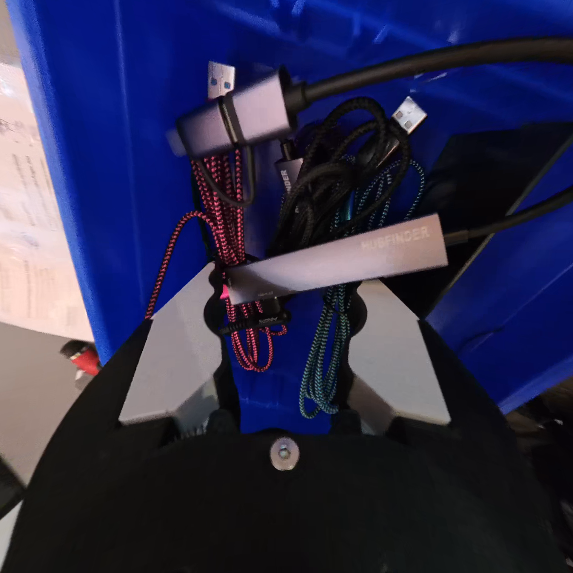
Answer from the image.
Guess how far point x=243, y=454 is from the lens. 1.9 in
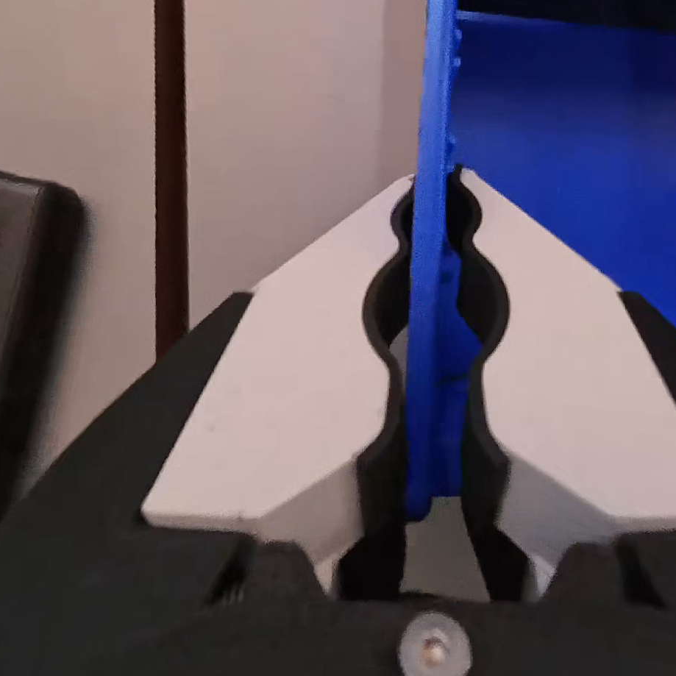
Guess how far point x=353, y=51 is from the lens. 7.5 in
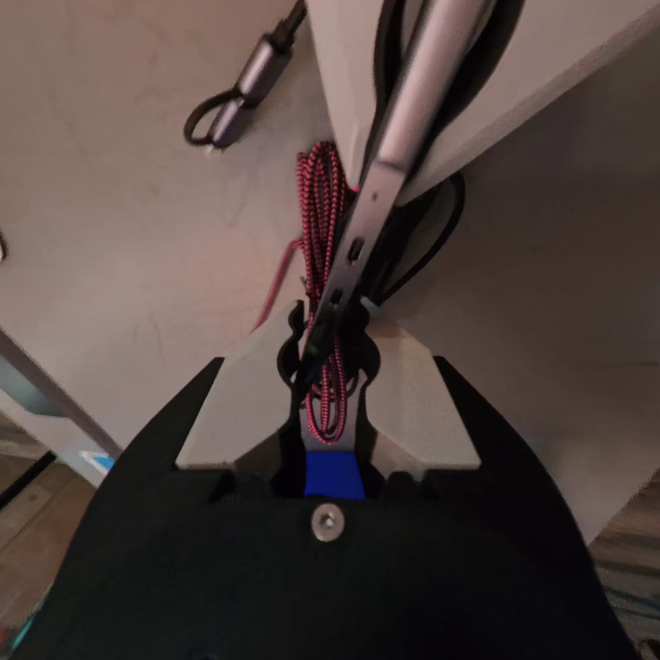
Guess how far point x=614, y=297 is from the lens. 5.7 in
